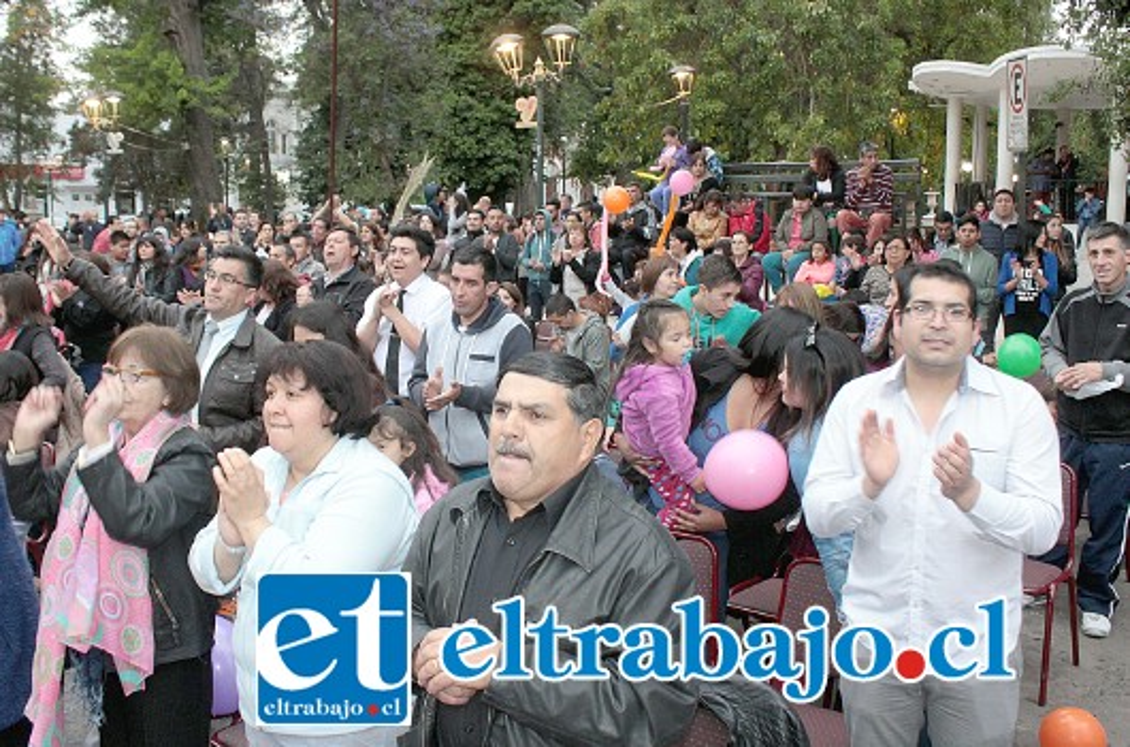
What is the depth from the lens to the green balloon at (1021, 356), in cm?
637.9
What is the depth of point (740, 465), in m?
4.12
